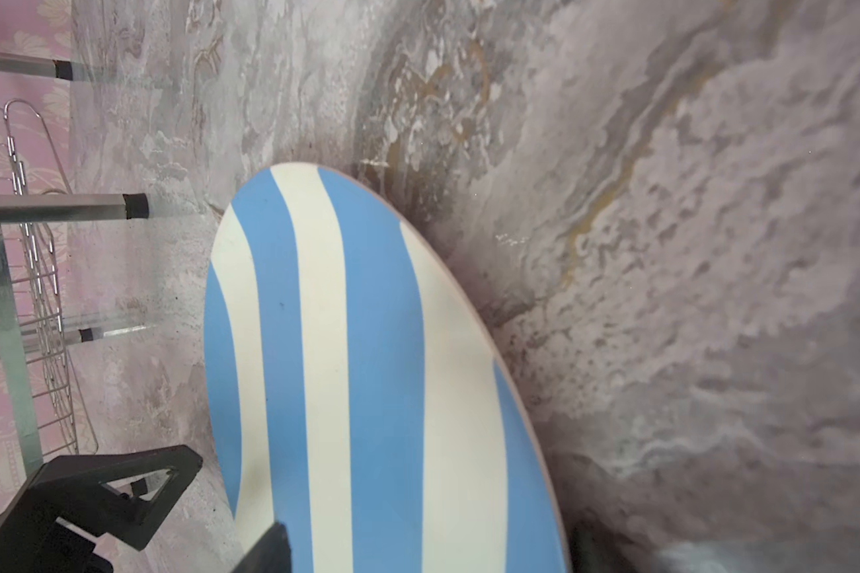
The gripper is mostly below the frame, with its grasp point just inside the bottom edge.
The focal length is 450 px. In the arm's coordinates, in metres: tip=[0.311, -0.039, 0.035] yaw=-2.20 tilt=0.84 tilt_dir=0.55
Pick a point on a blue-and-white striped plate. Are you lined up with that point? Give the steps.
Blue-and-white striped plate: at (374, 438)
Where the gripper would land, going straight down: (477, 509)
Offset right in the image ≈ -0.041 m
Offset up in the image ≈ 0.001 m
Image right, in the arm's axes = (cos(yaw), sin(yaw)) = (cos(-2.20), sin(-2.20)) = (-0.589, -0.808)
Image up, in the arm's axes = (-sin(yaw), cos(yaw)) = (0.808, -0.589)
Move = offset right × image right + offset up × image up = -0.041 × (-0.589, -0.808) + 0.001 × (0.808, -0.589) = (0.025, 0.033) m
New position = tip + move = (0.311, -0.039) + (0.025, 0.033) = (0.336, -0.006) m
Distance to move = √(0.025² + 0.033²) = 0.041 m
Lined up (within 0.02 m)? 0.041 ≥ 0.02, so no
